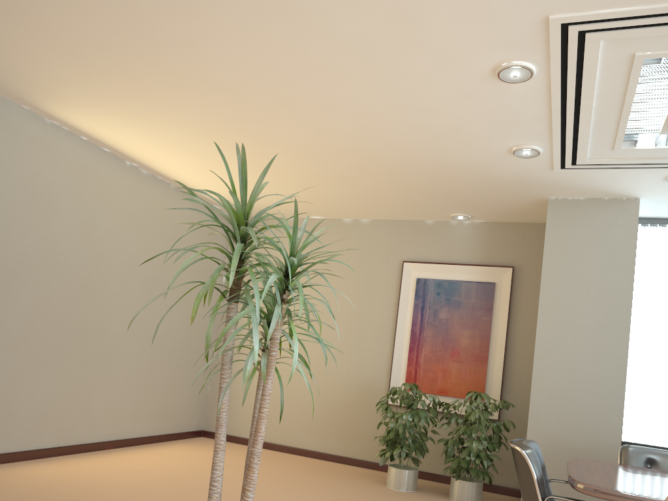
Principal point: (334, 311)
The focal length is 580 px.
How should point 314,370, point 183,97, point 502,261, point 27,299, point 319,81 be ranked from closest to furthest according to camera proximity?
point 319,81, point 183,97, point 27,299, point 502,261, point 314,370

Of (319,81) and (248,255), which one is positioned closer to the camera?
(248,255)

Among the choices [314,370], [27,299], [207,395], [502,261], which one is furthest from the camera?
[207,395]

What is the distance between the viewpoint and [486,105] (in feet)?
12.7

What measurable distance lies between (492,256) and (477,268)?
0.23 meters

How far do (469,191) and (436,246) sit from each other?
127cm

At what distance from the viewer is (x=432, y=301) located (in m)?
6.78

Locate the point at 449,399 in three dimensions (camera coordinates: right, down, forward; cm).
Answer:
(133, 101, 659)

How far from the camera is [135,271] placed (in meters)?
6.31

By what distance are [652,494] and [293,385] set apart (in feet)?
16.2

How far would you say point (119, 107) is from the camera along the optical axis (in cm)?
465

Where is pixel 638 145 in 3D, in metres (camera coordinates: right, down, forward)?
(2.24, -1.22, 4.22)

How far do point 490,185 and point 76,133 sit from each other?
3920 mm

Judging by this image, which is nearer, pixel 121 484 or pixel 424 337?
pixel 121 484

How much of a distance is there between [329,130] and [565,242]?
253 centimetres

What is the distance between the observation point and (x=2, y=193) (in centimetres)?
478

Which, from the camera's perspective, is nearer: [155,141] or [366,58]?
[366,58]

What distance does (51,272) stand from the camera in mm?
5287

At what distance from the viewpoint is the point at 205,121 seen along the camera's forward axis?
471 cm

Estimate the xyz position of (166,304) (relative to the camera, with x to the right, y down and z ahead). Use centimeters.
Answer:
(-200, -8, 684)

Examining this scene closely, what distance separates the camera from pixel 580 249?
17.8ft

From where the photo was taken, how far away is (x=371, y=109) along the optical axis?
13.5ft

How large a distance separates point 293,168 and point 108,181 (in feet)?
6.24
